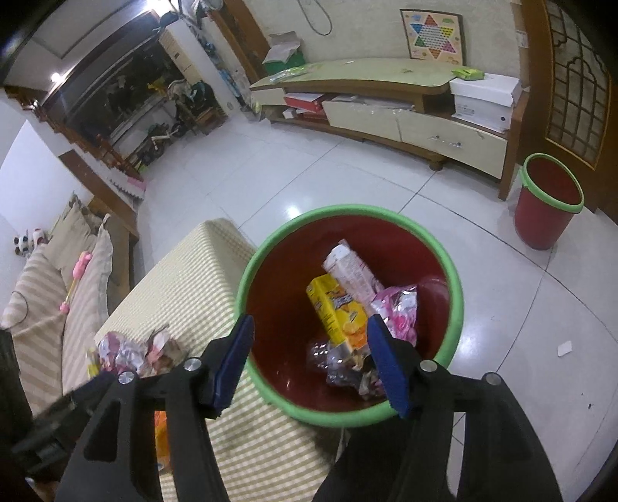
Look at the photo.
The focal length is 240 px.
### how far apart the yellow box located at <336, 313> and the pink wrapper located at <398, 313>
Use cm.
approx 8.5 centimetres

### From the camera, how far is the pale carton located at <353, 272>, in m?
That's 0.304 metres.

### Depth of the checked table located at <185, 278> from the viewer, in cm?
Approximately 37.9 centimetres.

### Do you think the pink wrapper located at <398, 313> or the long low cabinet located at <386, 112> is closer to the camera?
The pink wrapper is closer to the camera.

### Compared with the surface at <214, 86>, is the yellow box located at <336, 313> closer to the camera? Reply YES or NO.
YES

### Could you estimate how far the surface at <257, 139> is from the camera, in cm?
Roughly 168.1 centimetres from the viewpoint.

